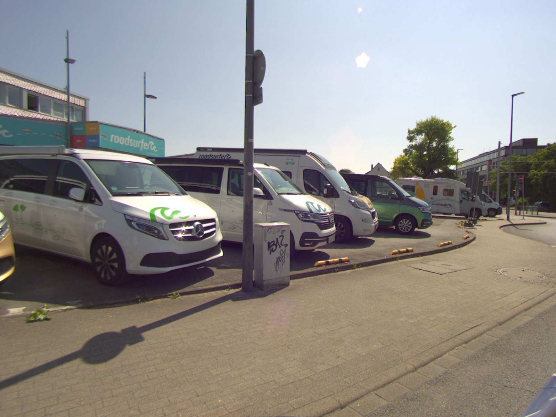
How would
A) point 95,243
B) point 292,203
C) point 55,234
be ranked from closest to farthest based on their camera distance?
point 95,243 < point 55,234 < point 292,203

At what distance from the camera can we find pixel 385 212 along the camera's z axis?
12.1 metres

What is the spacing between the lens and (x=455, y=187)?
82.1ft

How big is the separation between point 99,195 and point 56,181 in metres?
1.23

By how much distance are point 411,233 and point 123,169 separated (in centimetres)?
952

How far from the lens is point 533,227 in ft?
66.7

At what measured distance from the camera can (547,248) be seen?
1042 cm

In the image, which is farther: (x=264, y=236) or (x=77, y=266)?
(x=77, y=266)

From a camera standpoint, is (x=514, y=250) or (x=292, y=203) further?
(x=514, y=250)

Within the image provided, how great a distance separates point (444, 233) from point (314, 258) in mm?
7488

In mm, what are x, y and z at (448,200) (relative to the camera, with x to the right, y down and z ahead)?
(12643, -563, 25170)

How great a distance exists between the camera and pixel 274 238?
5.46 meters

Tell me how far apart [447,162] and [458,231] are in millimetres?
42738

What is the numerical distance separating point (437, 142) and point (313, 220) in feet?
173

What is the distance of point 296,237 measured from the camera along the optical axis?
6815 mm

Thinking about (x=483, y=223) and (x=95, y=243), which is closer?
(x=95, y=243)

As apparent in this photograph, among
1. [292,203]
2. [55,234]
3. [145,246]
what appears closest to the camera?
[145,246]

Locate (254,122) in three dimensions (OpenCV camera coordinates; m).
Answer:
(-0.34, -1.25, 5.20)

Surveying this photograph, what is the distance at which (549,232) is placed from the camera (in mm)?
16610

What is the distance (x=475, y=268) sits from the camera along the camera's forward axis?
7.44 meters

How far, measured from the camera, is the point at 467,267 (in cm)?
747

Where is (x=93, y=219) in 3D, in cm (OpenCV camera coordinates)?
(-267, 15, 506)

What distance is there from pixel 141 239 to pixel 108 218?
0.62 metres
